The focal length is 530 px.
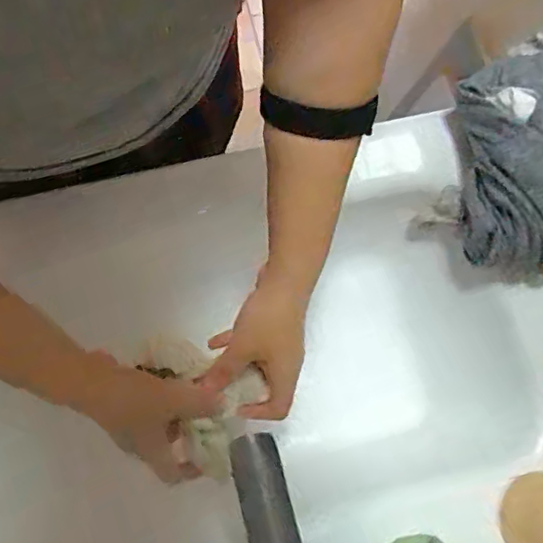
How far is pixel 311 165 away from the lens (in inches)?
15.46

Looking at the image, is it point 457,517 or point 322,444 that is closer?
point 457,517

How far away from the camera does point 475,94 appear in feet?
1.796

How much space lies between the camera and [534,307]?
610 mm

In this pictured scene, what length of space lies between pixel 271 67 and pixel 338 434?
0.444 metres

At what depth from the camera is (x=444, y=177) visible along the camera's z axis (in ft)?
1.963

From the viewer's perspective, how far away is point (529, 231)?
525 mm

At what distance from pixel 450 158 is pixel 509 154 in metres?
0.077

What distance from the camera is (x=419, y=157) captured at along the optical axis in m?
0.611

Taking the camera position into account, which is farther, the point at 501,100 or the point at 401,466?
the point at 401,466

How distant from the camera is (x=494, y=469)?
0.576m

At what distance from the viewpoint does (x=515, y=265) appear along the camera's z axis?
1.797ft

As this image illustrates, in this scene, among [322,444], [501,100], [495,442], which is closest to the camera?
[501,100]

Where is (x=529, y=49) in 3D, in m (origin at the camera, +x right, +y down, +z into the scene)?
(0.269, -0.240, 0.595)

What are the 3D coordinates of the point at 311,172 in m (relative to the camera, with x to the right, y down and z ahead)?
(0.027, -0.075, 0.397)

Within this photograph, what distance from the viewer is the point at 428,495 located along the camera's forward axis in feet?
1.948

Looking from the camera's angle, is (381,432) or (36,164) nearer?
(36,164)

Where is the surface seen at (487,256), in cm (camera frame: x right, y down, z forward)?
(20.2, -1.8, 55.0)

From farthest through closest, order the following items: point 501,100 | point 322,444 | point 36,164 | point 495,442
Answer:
point 322,444
point 495,442
point 501,100
point 36,164

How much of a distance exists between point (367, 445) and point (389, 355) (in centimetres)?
10.3

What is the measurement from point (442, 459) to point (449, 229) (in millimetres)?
238

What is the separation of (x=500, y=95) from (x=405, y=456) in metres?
0.381

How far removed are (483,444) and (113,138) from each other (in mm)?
469
